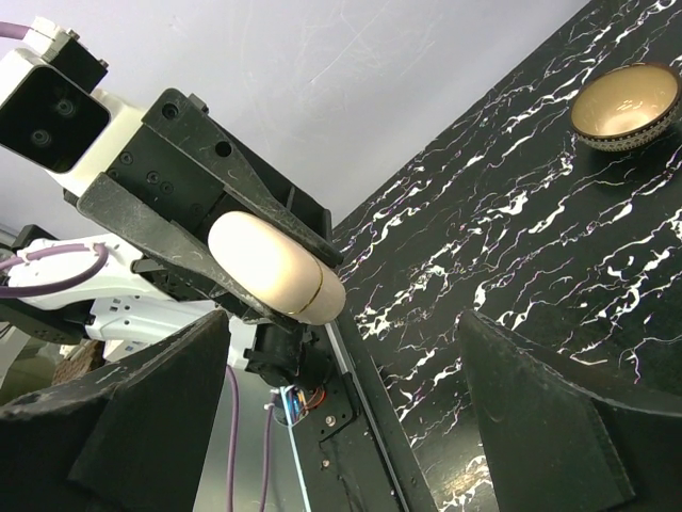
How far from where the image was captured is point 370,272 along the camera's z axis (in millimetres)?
687

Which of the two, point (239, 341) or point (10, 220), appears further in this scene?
point (10, 220)

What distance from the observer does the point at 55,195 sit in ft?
2.248

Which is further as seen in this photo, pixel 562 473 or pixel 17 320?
pixel 17 320

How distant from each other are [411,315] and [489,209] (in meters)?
0.188

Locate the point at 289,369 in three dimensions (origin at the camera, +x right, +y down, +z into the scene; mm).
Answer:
(-72, 141, 540)

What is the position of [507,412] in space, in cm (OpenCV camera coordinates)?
(4.0, 3.7, 10.1)

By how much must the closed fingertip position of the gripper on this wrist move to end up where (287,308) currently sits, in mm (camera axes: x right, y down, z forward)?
(-17, -4, -13)

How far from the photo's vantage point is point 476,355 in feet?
0.411

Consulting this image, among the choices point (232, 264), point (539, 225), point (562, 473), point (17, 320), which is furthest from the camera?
point (539, 225)

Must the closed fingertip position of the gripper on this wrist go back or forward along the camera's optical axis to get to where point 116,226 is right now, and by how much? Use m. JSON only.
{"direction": "forward", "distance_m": 0.040}

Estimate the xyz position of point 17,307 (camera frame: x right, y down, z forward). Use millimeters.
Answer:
(-336, 48, 423)

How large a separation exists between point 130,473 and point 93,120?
18.6cm

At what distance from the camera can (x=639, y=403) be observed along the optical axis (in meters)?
0.062

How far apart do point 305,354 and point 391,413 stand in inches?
5.66

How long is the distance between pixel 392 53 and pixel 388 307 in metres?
0.411

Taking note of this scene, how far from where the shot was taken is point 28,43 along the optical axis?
19.0 cm

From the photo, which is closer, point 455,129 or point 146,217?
point 146,217

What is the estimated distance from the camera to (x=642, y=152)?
0.499 m

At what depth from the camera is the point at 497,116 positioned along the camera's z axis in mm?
678

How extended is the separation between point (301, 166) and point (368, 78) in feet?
0.625

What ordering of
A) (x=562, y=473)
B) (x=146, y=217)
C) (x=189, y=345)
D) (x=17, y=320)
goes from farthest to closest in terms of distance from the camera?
(x=17, y=320) → (x=146, y=217) → (x=189, y=345) → (x=562, y=473)

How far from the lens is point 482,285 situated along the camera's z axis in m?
0.547

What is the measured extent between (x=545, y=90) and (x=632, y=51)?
0.115 metres

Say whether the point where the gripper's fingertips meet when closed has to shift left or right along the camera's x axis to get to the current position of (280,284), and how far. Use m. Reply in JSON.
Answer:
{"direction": "left", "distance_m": 0.019}

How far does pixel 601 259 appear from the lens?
0.467m

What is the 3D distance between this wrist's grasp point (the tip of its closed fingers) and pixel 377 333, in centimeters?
47.8
